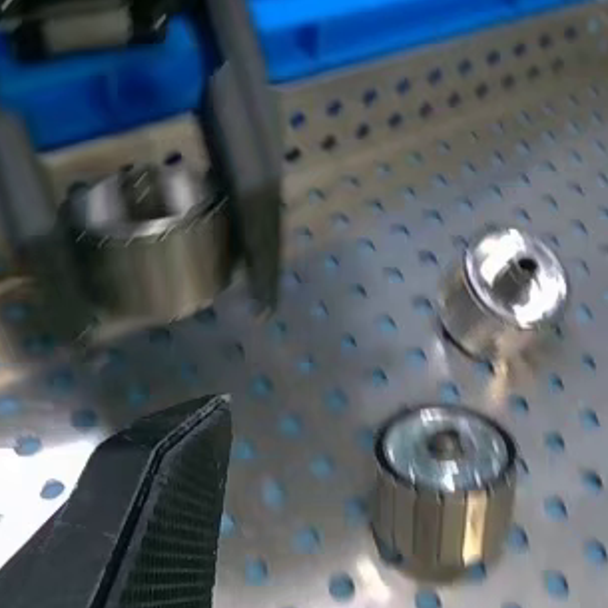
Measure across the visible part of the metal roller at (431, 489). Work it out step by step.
True span ≈ 3.1 cm
Opposite edges: (378, 488), (513, 492)
Span in pixels = √((513 − 378)² + (492 − 488)²) = 135 px
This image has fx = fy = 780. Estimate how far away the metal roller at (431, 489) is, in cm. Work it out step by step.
Distance from the camera = focal length × true span ÷ span in pixels = 780 × 3.1 ÷ 135 = 17.9 cm
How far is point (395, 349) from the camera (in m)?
0.233
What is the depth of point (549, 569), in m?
0.197
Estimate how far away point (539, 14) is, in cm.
30.1
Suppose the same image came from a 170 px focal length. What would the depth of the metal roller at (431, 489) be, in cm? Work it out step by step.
Distance from the camera = focal length × true span ÷ span in pixels = 170 × 3.1 ÷ 135 = 3.9 cm
